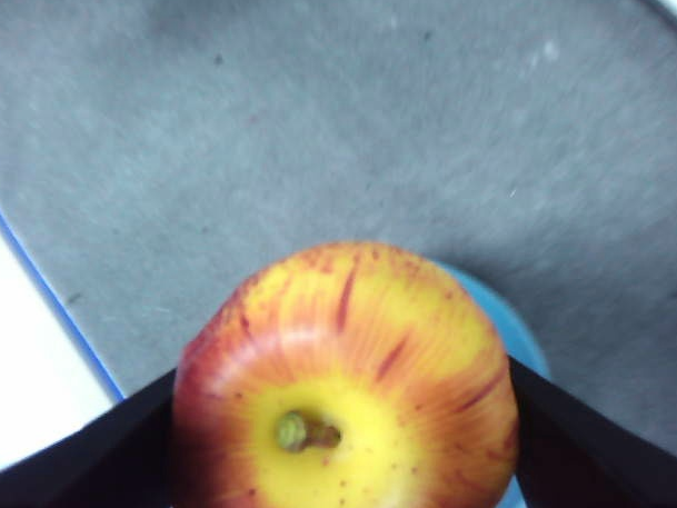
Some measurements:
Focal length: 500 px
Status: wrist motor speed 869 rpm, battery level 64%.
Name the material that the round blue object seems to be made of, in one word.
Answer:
Plastic
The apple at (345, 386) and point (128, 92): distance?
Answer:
275 millimetres.
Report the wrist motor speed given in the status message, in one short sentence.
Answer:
The wrist motor speed is 869 rpm.
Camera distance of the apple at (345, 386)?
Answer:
85 millimetres.
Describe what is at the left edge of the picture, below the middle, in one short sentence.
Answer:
It is a plain white area with a blue edge.
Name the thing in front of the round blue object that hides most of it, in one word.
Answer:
Apple
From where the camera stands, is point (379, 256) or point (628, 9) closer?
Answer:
Point (379, 256).
